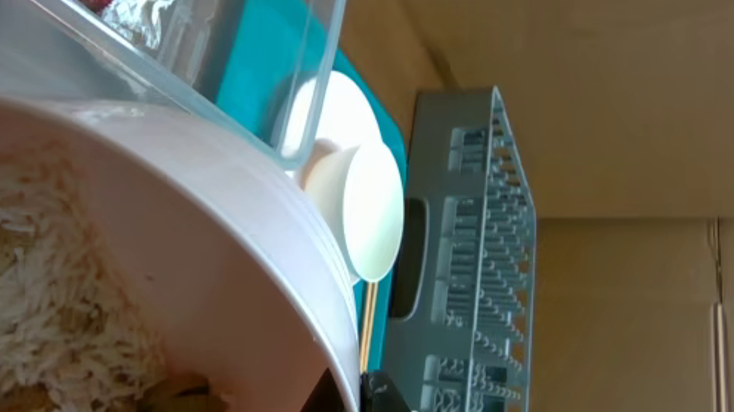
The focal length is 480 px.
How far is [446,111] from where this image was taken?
2.104 ft

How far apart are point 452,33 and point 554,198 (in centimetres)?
57.1

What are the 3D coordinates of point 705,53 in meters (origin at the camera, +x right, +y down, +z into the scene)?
(0.437, -0.196, 0.630)

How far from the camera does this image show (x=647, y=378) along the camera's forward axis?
40.93 inches

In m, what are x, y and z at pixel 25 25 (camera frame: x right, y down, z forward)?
(-0.142, -0.075, 0.198)

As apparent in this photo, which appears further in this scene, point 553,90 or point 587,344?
point 587,344

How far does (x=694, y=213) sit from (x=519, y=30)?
714 mm

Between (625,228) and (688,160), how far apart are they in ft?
1.148

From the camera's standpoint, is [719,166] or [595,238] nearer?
[719,166]

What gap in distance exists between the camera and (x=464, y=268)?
0.551 m

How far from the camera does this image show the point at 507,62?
0.701 meters

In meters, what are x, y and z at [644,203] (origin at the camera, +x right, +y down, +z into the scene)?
(0.603, -0.006, 1.050)

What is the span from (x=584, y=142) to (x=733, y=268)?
525mm

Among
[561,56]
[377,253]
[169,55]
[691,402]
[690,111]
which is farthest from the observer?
[691,402]

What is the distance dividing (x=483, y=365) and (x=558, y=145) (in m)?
0.433

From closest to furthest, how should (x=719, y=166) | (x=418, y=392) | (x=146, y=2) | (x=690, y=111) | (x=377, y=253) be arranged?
(x=146, y=2)
(x=377, y=253)
(x=418, y=392)
(x=690, y=111)
(x=719, y=166)

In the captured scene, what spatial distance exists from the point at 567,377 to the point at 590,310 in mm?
165

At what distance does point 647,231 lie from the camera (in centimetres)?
115.8

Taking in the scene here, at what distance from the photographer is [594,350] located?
110.0cm

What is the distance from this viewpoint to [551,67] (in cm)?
69.7

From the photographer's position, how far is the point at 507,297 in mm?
824

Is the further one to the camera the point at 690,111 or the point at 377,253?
the point at 690,111

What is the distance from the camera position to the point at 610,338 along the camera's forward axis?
1099mm
